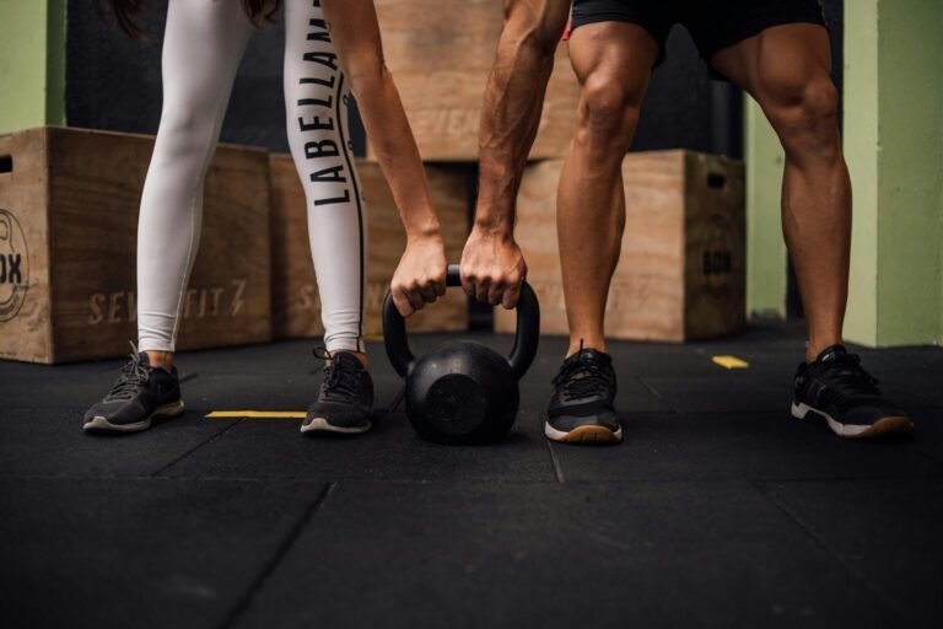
(1) The surface at 230,334 is how far from the camera? Roughly is fine.
Solution: Roughly 3.6 meters.
(2) Okay, the wooden plyo box at 655,250 versus the black kettlebell at 463,376: which one's closer to the camera?
Solution: It looks like the black kettlebell is nearer.
(3) How far does the camera sit from the athletic sneaker at 845,397? Roughly is fine.
Solution: It's 2.1 meters away.
(4) Judging from the image, how far is the athletic sneaker at 845,397 from the wooden plyo box at 655,250? Roughly is fine.
Solution: That's roughly 1.6 meters.
(5) Work out how far the surface at 872,164 is from the camera's viewpoint. Roughly is fine.
Solution: Depth: 3.4 meters.
